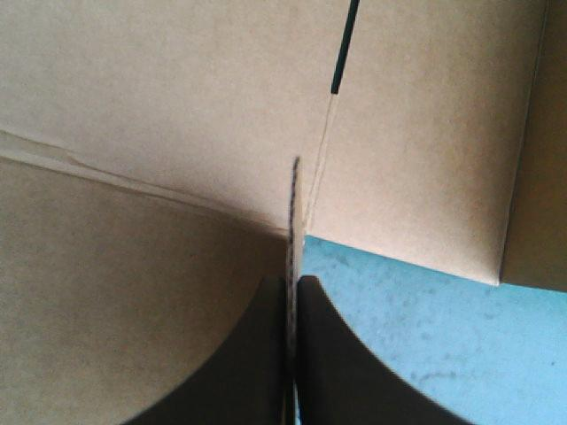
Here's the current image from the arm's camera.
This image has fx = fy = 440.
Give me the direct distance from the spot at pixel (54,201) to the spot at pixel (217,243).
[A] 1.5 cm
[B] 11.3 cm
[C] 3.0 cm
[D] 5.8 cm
D
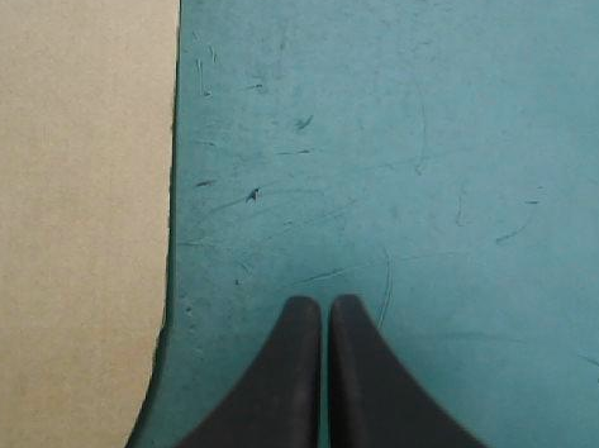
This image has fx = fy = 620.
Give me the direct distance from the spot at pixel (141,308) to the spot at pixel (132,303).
0.4 cm
